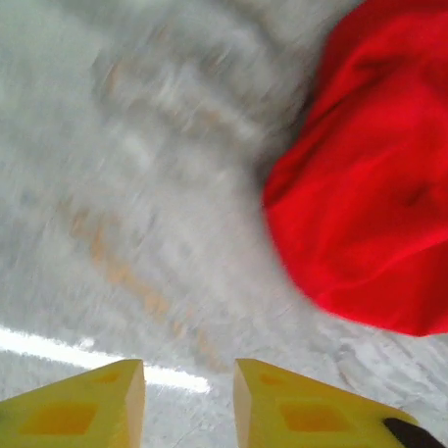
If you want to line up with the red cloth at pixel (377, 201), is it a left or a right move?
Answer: right
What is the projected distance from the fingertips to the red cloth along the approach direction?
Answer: about 0.112 m
